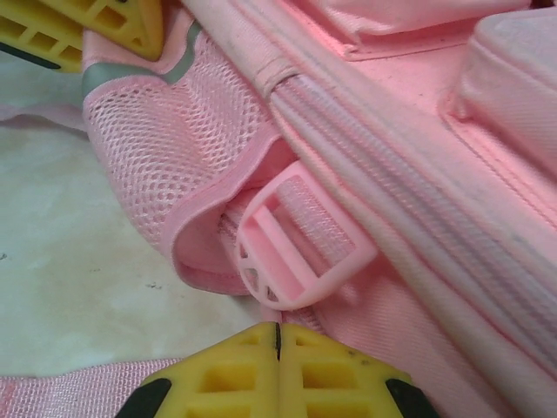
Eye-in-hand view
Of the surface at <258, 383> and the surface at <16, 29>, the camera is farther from the surface at <16, 29>.
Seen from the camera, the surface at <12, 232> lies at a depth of 157 mm.
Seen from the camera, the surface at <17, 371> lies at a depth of 116 mm.
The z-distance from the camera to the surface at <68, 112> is 231 mm.
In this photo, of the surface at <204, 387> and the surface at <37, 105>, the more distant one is the surface at <37, 105>.
